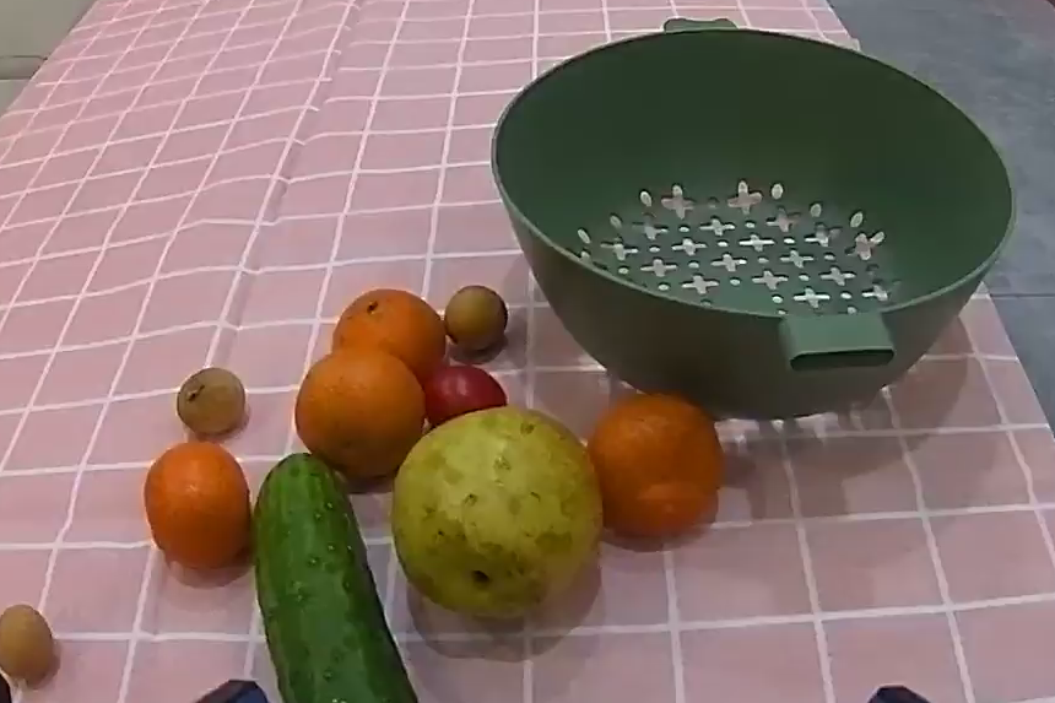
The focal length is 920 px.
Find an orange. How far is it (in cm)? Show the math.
Location: (654, 448)
Opposite edges: (643, 394), (673, 533)
Apparent size = sqrt((673 - 643)**2 + (533 - 394)**2) = 142 px
Real size ~ 4.6 cm
Depth = focal length * real size / apparent size = 920 * 4.6 / 142 = 29.8 cm
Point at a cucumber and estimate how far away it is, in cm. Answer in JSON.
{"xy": [340, 675], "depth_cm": 24.8}
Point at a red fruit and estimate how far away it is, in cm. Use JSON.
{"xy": [456, 387], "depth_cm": 33.0}
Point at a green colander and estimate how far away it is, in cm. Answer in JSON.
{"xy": [756, 221], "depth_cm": 41.6}
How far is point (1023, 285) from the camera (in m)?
0.986
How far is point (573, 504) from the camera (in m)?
0.265
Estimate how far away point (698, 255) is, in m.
0.403
